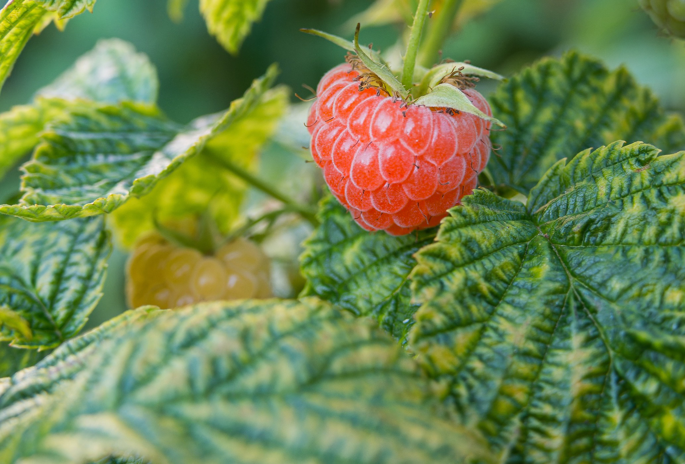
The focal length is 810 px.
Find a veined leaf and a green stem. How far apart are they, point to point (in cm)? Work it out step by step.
Veined leaf: at (206, 174), depth ≈ 11.8 cm
Green stem: at (263, 187), depth ≈ 11.4 cm
Gap in the image plane ≈ 0.9 cm
Depth gap = 11.8 - 11.4 = 0.4 cm
Distance = sqrt(gap in the image plane^2 + depth gap^2) = sqrt(0.9^2 + 0.4^2) = 1.0 cm
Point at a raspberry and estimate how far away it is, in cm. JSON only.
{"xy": [394, 152], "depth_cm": 8.1}
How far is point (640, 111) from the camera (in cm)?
9.9
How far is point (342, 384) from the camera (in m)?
0.066
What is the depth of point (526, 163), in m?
0.097
